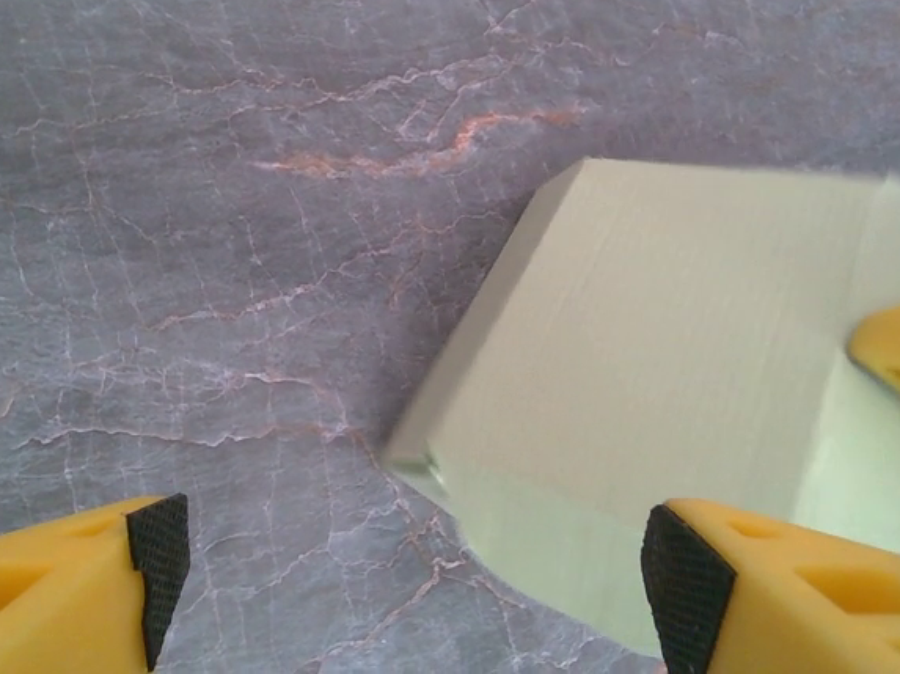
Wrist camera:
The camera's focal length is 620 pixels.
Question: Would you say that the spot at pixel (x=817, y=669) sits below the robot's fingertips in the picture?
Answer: Yes.

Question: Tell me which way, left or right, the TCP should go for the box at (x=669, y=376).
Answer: Right.

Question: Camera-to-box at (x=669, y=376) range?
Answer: Around 18.3 centimeters.

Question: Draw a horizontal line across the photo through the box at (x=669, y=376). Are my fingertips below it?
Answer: Yes.

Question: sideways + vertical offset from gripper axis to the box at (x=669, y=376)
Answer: 7.5 centimeters right and 2.9 centimeters down.

